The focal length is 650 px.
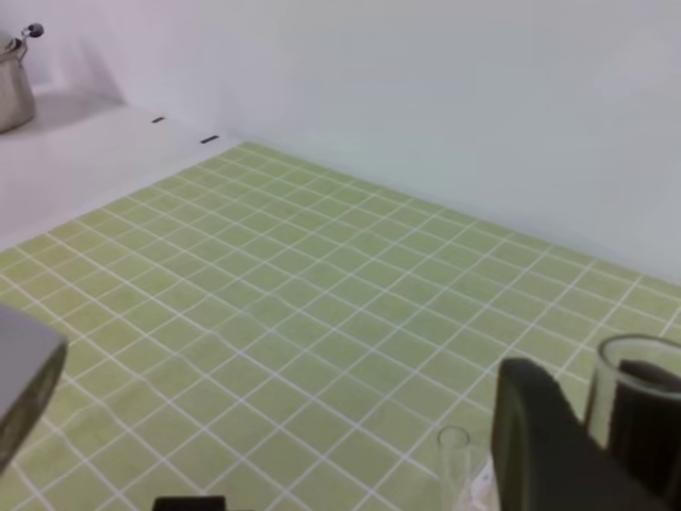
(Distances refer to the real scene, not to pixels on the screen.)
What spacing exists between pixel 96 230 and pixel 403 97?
16.10 inches

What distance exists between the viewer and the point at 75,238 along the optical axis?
2.596 ft

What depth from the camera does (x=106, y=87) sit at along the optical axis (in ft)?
4.11

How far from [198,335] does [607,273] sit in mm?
414

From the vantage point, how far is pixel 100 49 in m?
1.20

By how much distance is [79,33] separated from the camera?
1224mm

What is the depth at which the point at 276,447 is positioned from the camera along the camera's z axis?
1.648ft

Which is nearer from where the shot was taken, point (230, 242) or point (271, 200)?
point (230, 242)

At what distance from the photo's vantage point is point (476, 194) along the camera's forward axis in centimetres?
76.4

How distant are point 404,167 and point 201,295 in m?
0.31

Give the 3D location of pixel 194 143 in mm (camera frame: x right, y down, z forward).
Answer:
(-220, -212, 1056)

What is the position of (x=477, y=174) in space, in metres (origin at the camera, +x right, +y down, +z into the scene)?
(0.171, -0.115, 0.749)

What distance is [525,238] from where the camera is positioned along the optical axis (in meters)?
0.72

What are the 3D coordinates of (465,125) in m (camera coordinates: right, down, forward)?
(0.153, -0.166, 0.727)

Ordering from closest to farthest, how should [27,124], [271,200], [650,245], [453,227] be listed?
[650,245], [453,227], [271,200], [27,124]

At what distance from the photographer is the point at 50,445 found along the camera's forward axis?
519mm

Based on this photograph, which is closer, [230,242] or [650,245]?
[650,245]

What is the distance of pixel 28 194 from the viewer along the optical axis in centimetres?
93.2

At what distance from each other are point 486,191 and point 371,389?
0.32 metres

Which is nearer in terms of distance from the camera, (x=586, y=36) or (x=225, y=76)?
(x=586, y=36)

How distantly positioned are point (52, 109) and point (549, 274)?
999 millimetres

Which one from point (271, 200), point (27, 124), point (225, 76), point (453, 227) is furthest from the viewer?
point (27, 124)

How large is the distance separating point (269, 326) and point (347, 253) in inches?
5.68
